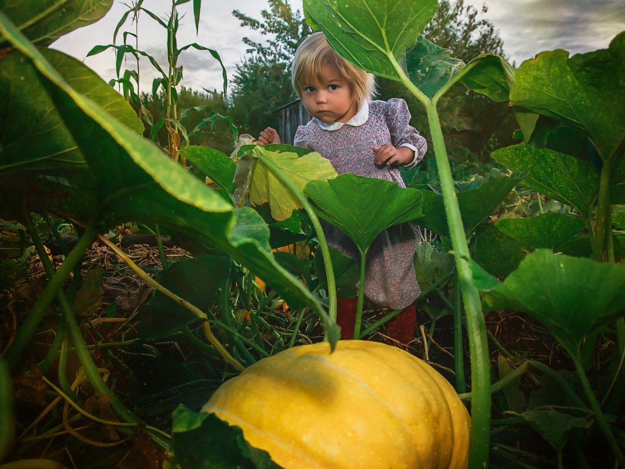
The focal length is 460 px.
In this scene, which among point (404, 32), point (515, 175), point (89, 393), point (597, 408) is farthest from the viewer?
point (515, 175)

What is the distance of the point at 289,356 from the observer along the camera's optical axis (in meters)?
0.47

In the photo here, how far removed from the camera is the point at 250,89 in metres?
7.13

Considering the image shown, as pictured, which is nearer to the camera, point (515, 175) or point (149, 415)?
point (149, 415)

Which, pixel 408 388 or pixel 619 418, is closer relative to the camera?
pixel 408 388

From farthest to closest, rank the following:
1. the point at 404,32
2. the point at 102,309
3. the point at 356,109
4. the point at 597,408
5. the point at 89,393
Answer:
the point at 356,109 → the point at 102,309 → the point at 89,393 → the point at 404,32 → the point at 597,408

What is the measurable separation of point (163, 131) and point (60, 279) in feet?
4.79

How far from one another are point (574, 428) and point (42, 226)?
1.08 m

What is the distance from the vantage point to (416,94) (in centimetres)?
48

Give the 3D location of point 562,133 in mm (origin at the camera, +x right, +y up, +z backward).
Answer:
(292, 117, -534)

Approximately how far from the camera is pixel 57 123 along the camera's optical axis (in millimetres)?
368

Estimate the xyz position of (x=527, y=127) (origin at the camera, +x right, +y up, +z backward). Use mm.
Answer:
(240, 120, -512)

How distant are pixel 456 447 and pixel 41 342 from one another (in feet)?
1.79

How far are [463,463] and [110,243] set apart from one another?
47cm

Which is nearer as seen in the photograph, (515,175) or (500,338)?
(500,338)

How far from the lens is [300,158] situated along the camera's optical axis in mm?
604

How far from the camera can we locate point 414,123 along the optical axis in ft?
19.9

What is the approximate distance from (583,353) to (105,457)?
19.1 inches

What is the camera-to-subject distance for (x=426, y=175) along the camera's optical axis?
1.79m

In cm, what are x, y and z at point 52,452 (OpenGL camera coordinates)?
(-25, -21, -44)

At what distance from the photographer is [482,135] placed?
6.06 meters

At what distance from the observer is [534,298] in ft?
1.13

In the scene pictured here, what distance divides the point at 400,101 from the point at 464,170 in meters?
2.11
